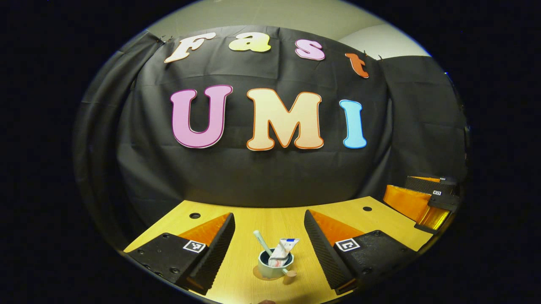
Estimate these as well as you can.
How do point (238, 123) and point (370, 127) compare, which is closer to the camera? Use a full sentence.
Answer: In the comparison between point (238, 123) and point (370, 127), the closer to the camera is point (238, 123).
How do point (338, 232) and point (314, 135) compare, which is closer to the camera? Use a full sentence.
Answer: In the comparison between point (338, 232) and point (314, 135), the closer to the camera is point (338, 232).
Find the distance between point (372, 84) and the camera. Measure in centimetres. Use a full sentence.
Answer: In this image, the depth of point (372, 84) is roughly 60.8cm.
